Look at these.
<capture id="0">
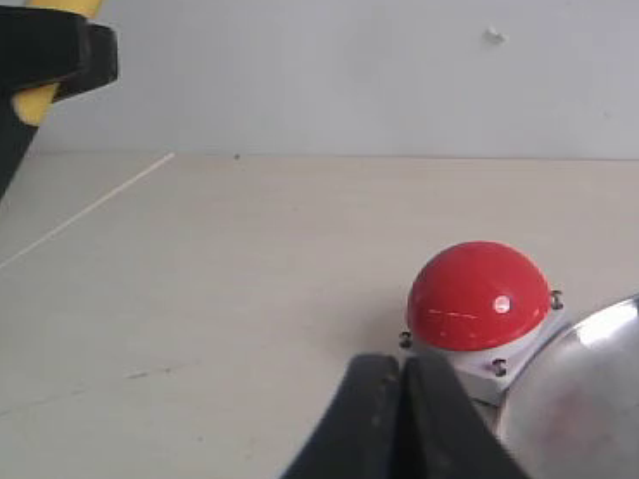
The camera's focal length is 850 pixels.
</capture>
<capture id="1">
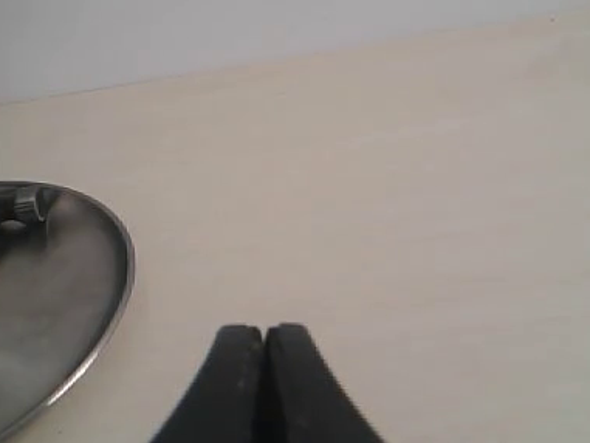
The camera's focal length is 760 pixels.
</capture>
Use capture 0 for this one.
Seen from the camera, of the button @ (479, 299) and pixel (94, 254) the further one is pixel (94, 254).
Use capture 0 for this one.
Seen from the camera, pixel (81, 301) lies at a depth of 32.6 in.
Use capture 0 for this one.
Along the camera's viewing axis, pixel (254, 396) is 24.0 in out.
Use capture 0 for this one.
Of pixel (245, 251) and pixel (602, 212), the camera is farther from pixel (245, 251).
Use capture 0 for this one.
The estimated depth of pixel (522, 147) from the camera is 31.6 in.
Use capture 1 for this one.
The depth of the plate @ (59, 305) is 17.9 in.
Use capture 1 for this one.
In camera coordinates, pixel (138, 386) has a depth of 15.4 in.
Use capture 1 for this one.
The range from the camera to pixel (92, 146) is 23.9 in.
